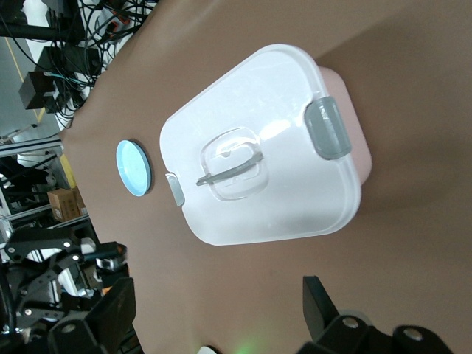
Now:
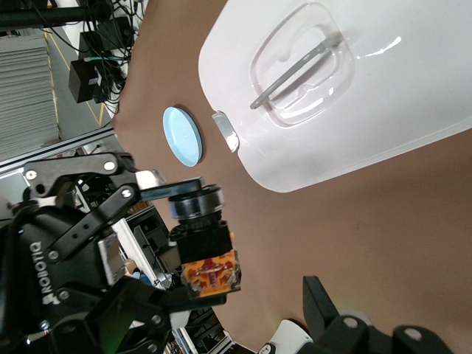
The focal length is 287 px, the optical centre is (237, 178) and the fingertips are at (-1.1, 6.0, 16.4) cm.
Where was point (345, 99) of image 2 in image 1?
[262, 194]
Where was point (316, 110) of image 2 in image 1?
[242, 195]
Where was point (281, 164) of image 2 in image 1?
[215, 224]
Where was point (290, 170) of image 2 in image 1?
[221, 231]
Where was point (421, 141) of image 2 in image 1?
[301, 235]
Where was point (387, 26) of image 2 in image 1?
[287, 164]
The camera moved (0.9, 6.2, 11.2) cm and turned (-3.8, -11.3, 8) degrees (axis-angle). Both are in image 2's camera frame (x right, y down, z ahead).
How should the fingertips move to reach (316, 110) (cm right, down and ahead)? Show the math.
Match in image 1: (242, 195)
Lens distortion: small
With the camera's turn undone = (242, 195) rotated by (3.8, 11.3, -8) degrees = (300, 171)
Parallax in y = 171 - 110 = 61 px
Pixels from centre = 171 - 178 = -7 px
Depth = (focal length × move down - pixels from centre × move ahead) / parallax = (287 × 6.2 - (-7) × 11.2) / 61 = (1779.4 - (-78.4)) / 61 = 1857.8 / 61 = 30.5 cm
Right of the camera = (x - centre x) × depth / focal length = (316 - 237) × 30.5 / 287 = 8.4 cm
Down from the camera = (y - centre y) × depth / focal length = (110 - 178) × 30.5 / 287 = -7.2 cm
Offset = (right, down, depth) - fingertips = (8.4, -7.2, 30.5) - (-1.1, 6.0, 16.4) = (9.5, -13.2, 14.1) cm
Would closing now pinch that exact spot? no
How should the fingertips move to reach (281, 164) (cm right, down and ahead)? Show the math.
Match in image 1: (215, 224)
Lens distortion: small
With the camera's turn undone = (215, 224) rotated by (3.8, 11.3, -8) degrees = (277, 204)
Parallax in y = 204 - 164 = 40 px
Pixels from centre = 204 - 178 = 26 px
Depth = (focal length × move down - pixels from centre × move ahead) / parallax = (287 × 6.2 - 26 × 11.2) / 40 = (1779.4 - 291.2) / 40 = 1488.2 / 40 = 37.2 cm
Right of the camera = (x - centre x) × depth / focal length = (281 - 237) × 37.2 / 287 = 5.7 cm
Down from the camera = (y - centre y) × depth / focal length = (164 - 178) × 37.2 / 287 = -1.8 cm
Offset = (right, down, depth) - fingertips = (5.7, -1.8, 37.2) - (-1.1, 6.0, 16.4) = (6.8, -7.8, 20.8) cm
Would closing now pinch that exact spot? no
